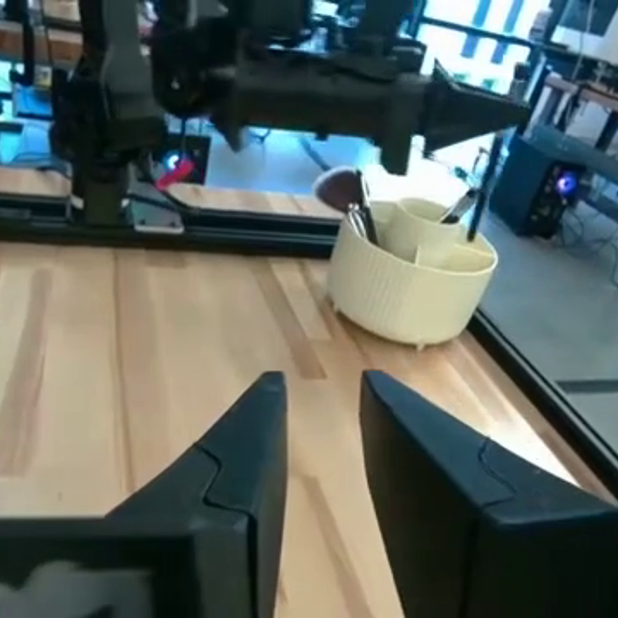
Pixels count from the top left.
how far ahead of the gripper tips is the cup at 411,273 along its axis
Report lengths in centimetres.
Roughly 36.0cm.
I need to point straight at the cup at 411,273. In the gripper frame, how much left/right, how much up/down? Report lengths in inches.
Move 4.0in to the right and 3.5in down.
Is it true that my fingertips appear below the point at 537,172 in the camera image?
Yes.
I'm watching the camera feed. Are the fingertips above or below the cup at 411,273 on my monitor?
The fingertips appear below the cup at 411,273 in the 2D image.
